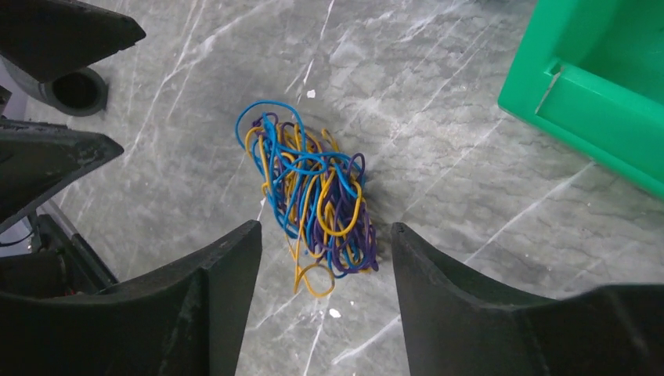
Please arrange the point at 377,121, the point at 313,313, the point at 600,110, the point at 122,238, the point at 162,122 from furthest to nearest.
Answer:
1. the point at 122,238
2. the point at 162,122
3. the point at 313,313
4. the point at 377,121
5. the point at 600,110

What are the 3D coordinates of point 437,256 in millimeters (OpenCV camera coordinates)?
(30, 21, 101)

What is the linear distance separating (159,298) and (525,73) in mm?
130

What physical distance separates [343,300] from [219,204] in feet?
0.425

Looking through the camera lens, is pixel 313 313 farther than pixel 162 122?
No

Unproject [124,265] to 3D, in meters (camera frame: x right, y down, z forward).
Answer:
(-0.224, 0.084, 0.354)

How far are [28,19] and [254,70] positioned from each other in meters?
0.126

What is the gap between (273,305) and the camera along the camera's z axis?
0.797 feet

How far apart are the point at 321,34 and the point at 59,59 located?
157 millimetres

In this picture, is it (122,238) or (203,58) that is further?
(122,238)

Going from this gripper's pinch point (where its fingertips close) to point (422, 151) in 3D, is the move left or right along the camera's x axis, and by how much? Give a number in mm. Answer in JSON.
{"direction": "right", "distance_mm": 52}

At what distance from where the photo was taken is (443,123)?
0.179 metres

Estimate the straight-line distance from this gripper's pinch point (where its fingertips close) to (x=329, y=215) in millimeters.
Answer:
33

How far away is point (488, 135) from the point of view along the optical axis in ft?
0.549

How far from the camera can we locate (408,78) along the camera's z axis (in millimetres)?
190

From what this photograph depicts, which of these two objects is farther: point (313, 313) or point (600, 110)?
point (313, 313)

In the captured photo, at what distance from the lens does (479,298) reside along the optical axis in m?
0.069

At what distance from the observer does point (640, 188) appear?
0.450 feet

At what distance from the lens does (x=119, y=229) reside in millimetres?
361

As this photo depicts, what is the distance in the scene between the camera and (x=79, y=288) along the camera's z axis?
0.386 m

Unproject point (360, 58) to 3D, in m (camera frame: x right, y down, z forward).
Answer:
(0.014, -0.078, 0.206)

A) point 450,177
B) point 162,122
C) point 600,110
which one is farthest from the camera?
point 162,122

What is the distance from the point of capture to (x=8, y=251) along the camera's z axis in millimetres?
477

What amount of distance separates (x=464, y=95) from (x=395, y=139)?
1.70 inches

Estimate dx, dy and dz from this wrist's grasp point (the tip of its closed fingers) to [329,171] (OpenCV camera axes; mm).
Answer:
(1, -27, 29)

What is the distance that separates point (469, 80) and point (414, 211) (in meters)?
0.074

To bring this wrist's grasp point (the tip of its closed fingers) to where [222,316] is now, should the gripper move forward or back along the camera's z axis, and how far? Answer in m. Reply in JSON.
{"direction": "back", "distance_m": 0.048}
